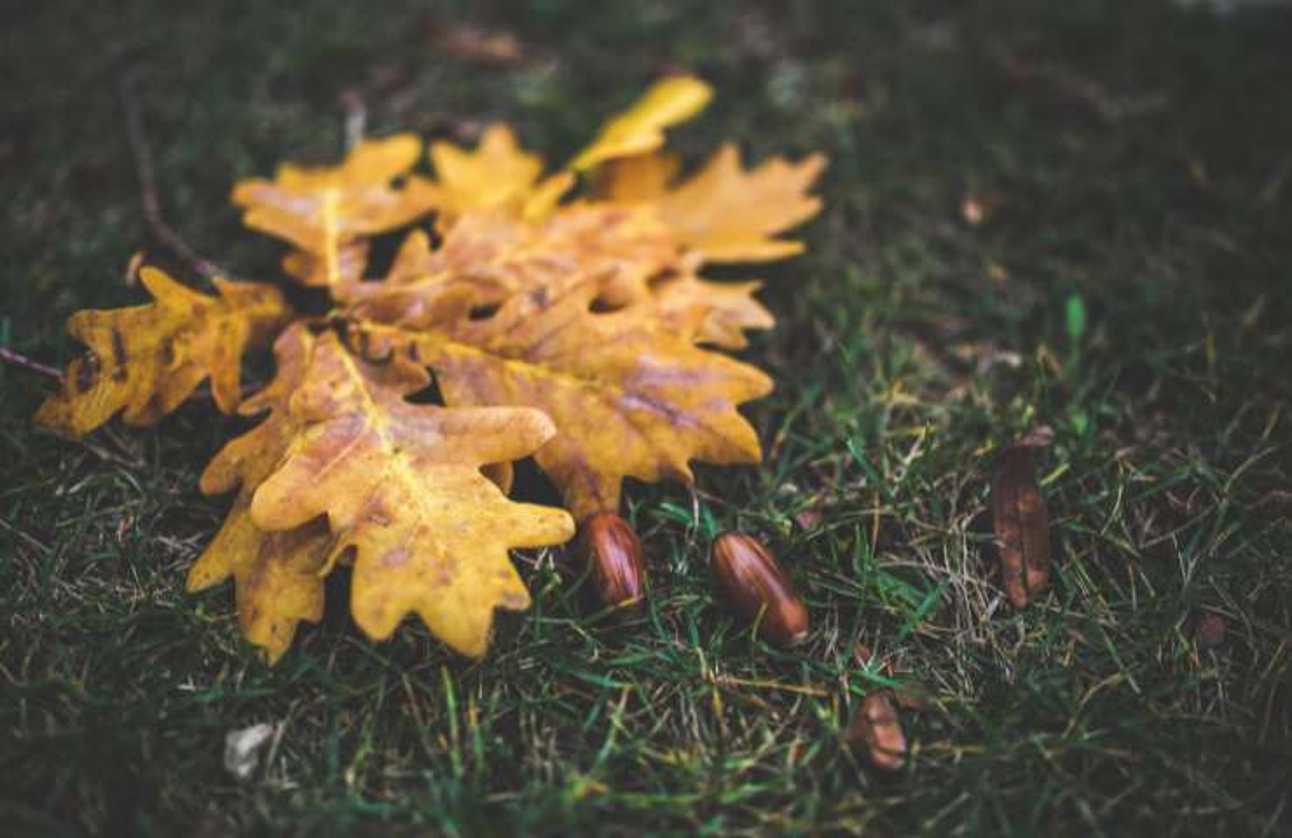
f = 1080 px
How far from the camera would you say the small acorn at pixel (760, 589) is?

Approx. 22.4 centimeters.

Which is at a greater distance from the camera, the brown wood fragment at pixel (879, 732) or the twig at pixel (152, 185)?

The twig.

In this picture, how far from the camera is the yellow oak leaf at pixel (597, 390)?

Approx. 23.7 centimeters.

Is the camera closer to the spot at (987, 219) than to the spot at (945, 578)? Write 1 for yes and 0 for no.

0

